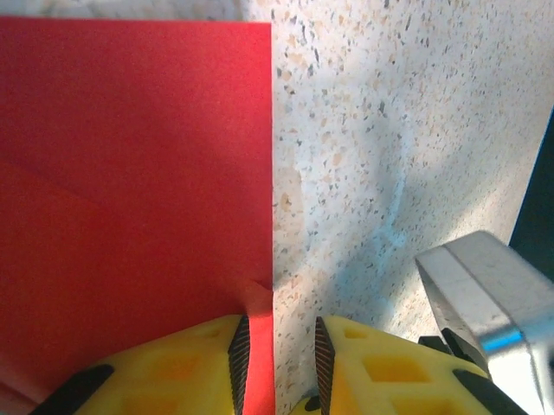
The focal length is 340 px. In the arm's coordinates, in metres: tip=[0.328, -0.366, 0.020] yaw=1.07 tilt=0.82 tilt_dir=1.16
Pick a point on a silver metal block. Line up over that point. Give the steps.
Silver metal block: at (485, 295)
Where the gripper would land: (263, 318)
Gap right in the picture: about 0.030 m
Gap up in the picture: about 0.015 m
Picture right, in the arm's axes = (cos(yaw), sin(yaw)) = (cos(1.07), sin(1.07)) = (0.480, 0.877)
Picture up, in the arm's axes = (-sin(yaw), cos(yaw)) = (-0.877, 0.480)
Move = gap right * picture right + gap up * picture up = 0.030 * (0.480, 0.877) + 0.015 * (-0.877, 0.480) = (0.001, 0.034) m
New position = tip + move = (0.328, -0.366) + (0.001, 0.034) = (0.329, -0.332) m
Distance to move = sqrt(0.001^2 + 0.034^2) = 0.034 m
Already lined up (within 0.02 m)? 0.034 >= 0.02, so no
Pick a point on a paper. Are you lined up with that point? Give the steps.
Paper: at (139, 173)
Where the gripper would land: (263, 318)
Gap right in the picture: about -0.029 m
Gap up in the picture: about 0.050 m
Picture right, in the arm's axes = (cos(yaw), sin(yaw)) = (cos(1.07), sin(1.07)) = (0.480, 0.877)
Picture up, in the arm's axes = (-sin(yaw), cos(yaw)) = (-0.877, 0.480)
Move = gap right * picture right + gap up * picture up = -0.029 * (0.480, 0.877) + 0.050 * (-0.877, 0.480) = (-0.058, -0.001) m
New position = tip + move = (0.328, -0.366) + (-0.058, -0.001) = (0.270, -0.367) m
Distance to move = sqrt((-0.058)^2 + (-0.001)^2) = 0.058 m
Lined up (within 0.02 m)? 0.058 >= 0.02, so no
